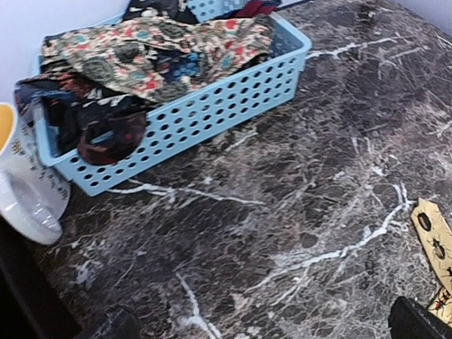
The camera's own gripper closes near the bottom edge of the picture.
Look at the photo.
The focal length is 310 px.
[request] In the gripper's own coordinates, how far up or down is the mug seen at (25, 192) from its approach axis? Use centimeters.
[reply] Down: 2.8 centimeters.
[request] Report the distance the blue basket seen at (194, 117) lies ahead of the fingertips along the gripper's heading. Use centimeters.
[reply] ~22.9 centimeters.
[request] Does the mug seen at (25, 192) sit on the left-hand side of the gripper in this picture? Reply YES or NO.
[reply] YES.
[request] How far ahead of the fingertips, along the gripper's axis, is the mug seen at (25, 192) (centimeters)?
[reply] ~12.5 centimeters.
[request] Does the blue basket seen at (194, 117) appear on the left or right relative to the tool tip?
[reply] Left.
